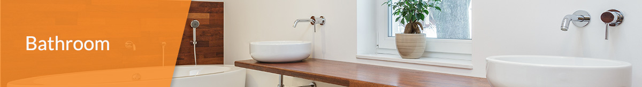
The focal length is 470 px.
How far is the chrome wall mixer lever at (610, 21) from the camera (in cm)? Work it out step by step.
Opposite edges: (608, 9), (608, 39)
True size ≈ 8.6 cm
Apparent size = 39 - 9 = 30 px
Distance from the camera = focal length × true size / apparent size = 470 × 8.6 / 30 = 134.7 cm
